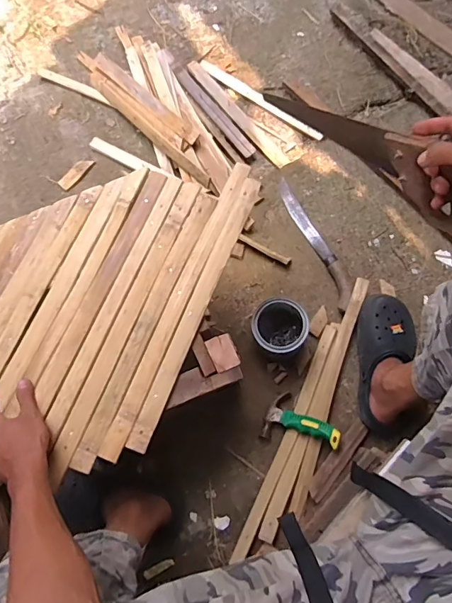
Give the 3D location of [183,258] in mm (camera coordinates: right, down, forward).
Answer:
(-67, -68, 672)

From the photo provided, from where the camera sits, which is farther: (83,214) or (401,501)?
(83,214)

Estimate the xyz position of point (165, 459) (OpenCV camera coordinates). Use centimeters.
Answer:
(-12.3, 32.1, 86.4)

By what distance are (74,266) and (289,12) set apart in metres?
0.984

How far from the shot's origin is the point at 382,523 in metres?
0.497

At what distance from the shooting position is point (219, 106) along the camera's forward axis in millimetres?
1101

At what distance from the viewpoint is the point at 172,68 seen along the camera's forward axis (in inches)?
43.78

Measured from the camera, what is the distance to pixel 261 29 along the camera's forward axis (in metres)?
1.171

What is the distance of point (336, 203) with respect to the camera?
101.2cm

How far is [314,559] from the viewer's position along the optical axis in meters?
0.502

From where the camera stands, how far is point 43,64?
3.776 feet

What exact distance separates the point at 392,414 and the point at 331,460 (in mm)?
151

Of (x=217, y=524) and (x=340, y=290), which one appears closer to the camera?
(x=217, y=524)

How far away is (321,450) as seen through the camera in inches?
33.11

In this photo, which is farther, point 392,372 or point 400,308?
point 400,308

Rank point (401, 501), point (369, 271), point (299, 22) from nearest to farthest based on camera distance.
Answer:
point (401, 501), point (369, 271), point (299, 22)

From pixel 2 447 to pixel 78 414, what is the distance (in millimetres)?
102

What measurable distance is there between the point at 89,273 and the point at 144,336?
0.439ft

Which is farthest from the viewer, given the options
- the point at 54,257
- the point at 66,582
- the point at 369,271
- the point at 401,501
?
the point at 369,271

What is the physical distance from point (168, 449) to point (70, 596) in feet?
1.642

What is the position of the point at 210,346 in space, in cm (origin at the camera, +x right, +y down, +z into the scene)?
(-2.4, 6.7, 63.7)

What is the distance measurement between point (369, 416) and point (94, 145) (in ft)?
2.949

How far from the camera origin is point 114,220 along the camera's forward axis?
691 millimetres
